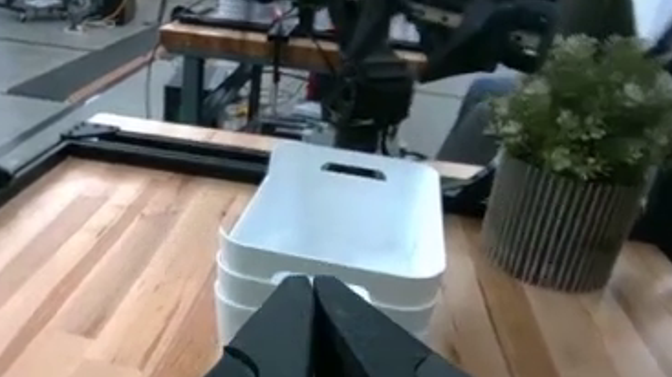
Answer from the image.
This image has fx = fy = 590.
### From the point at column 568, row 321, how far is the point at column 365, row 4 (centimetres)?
35.8

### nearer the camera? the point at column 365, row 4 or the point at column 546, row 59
point at column 546, row 59

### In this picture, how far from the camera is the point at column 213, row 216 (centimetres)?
64.1

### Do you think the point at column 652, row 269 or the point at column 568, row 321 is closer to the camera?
point at column 568, row 321

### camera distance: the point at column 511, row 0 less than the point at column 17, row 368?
no

